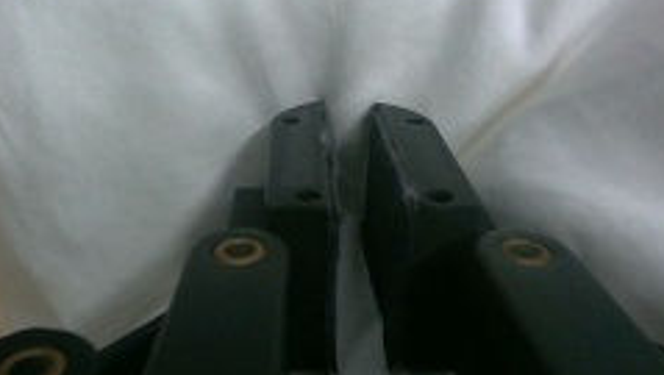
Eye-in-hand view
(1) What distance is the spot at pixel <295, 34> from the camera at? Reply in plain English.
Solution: Along the camera's viewing axis, the spot at pixel <295, 34> is 11.3 centimeters out.
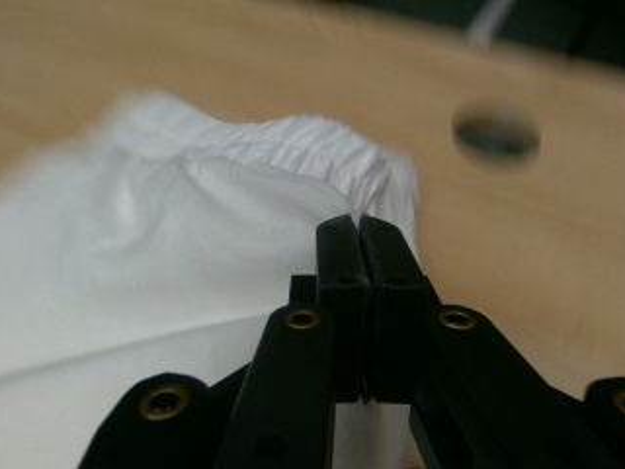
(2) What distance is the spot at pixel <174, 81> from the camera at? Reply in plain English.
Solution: Along the camera's viewing axis, the spot at pixel <174, 81> is 30.2 centimeters out.
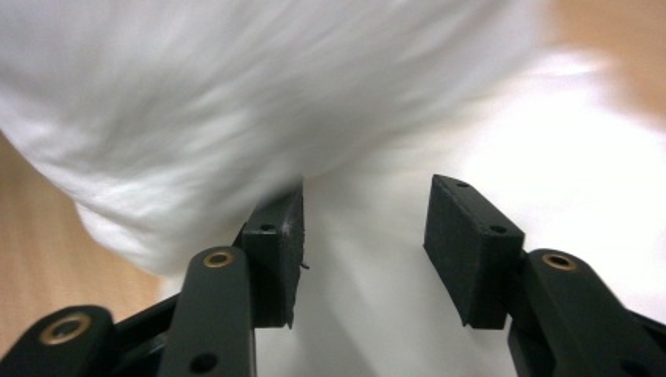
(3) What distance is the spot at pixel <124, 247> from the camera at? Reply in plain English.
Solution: Along the camera's viewing axis, the spot at pixel <124, 247> is 11.5 centimeters out.
